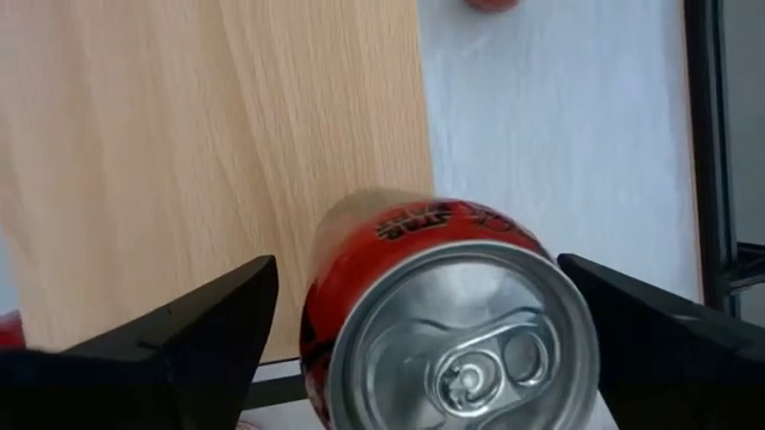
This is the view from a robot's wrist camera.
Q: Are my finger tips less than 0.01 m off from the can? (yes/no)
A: no
